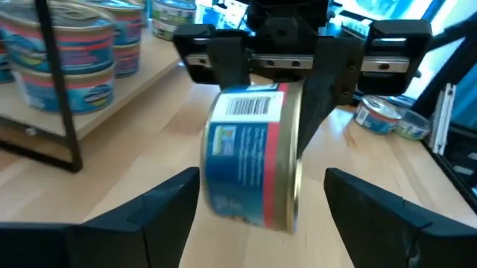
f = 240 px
- I need the approach-axis distance from the fingertips to the tin at <378, 115>.
Options: 170mm | 350mm
- 350mm
- Depth of the can at <250, 170> from the viewer?
Options: 101mm | 637mm | 345mm | 187mm
- 101mm
- What's the gripper-frame vertical offset between the gripper's line and the can at <250, 170>?
- up: 7mm
- To get my fingers lined up with the tin at <378, 115>, which way and how far do I move sideways?
Options: left: 252mm | right: 252mm
- right: 252mm
